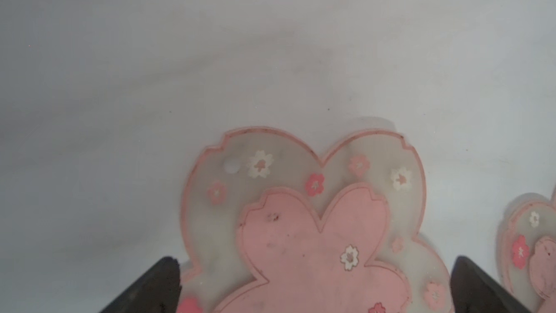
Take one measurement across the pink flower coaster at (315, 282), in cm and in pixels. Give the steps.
Actual span ~ 12.5 cm
Opposite edges: (186, 250), (432, 250)
Span in the image = 432 - 186 = 246 px
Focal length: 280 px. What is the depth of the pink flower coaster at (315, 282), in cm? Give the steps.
Distance = focal length * actual span / span in the image = 280 * 12.5 / 246 = 14.2 cm
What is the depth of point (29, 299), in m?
0.097
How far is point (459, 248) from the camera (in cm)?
16.3
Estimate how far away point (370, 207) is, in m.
0.145
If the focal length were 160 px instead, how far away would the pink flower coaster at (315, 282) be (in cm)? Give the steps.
Distance = focal length * actual span / span in the image = 160 * 12.5 / 246 = 8.1 cm
